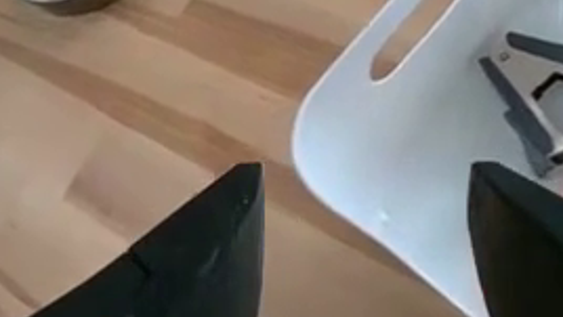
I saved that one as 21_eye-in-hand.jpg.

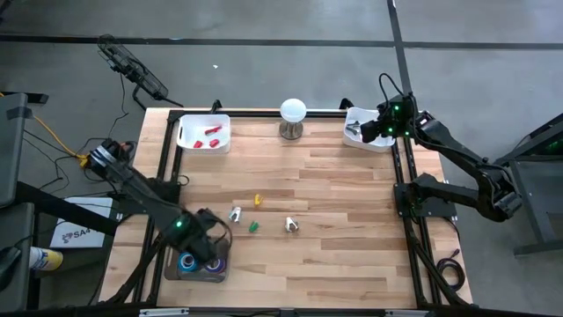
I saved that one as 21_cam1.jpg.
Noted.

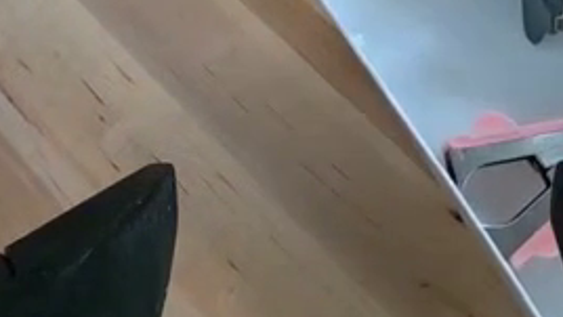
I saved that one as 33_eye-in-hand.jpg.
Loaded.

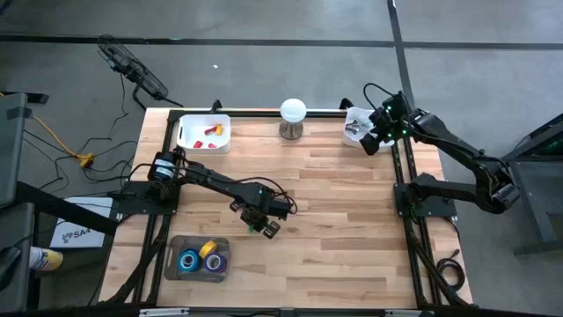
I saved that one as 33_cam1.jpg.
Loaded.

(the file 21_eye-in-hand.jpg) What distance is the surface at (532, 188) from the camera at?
around 3.7 in

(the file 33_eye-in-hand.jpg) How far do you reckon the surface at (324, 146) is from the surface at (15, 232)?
around 4.7 in

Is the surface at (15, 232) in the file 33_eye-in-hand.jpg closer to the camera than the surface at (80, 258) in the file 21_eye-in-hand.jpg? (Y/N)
Y

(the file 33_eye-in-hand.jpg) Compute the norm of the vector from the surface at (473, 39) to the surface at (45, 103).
around 6.4 in

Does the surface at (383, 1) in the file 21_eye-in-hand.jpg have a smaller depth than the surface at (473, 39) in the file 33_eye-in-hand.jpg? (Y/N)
N

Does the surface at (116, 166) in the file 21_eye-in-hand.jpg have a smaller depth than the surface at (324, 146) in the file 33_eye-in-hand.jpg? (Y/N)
N

